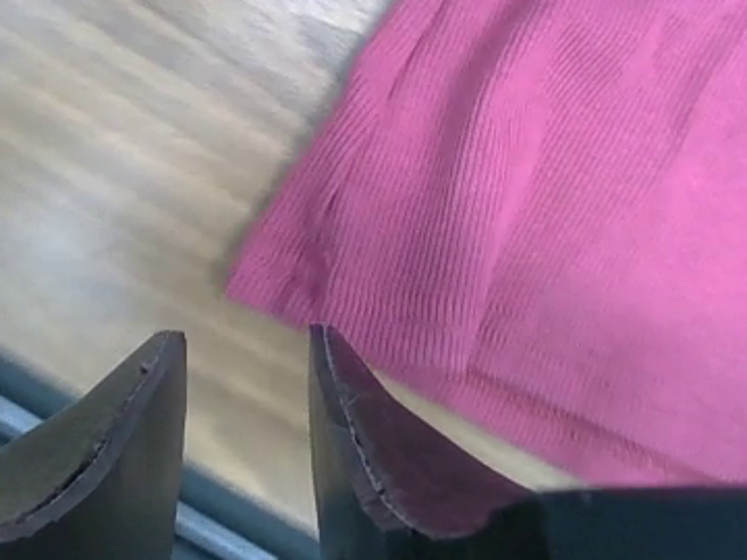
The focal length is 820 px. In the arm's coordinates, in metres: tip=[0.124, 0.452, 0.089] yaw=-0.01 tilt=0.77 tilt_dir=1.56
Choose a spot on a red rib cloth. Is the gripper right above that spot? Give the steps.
Red rib cloth: pixel (609, 198)
Where the gripper would land: (255, 295)
Gap right in the image ~ 0.088 m
Gap up in the image ~ 0.023 m
Image right, in the arm's axes = (cos(yaw), sin(yaw)) = (cos(-0.01), sin(-0.01)) = (1.000, -0.010)
Image up, in the arm's axes = (-sin(yaw), cos(yaw)) = (0.010, 1.000)
Move = gap right * image right + gap up * image up = 0.088 * (1.000, -0.010) + 0.023 * (0.010, 1.000) = (0.088, 0.022) m
Target = tip + move = (0.124, 0.452) + (0.088, 0.022) = (0.212, 0.474) m
Length of the move = sqrt(0.088**2 + 0.022**2) = 0.091 m
Lined up (within 0.02 m)? 0.091 >= 0.02, so no
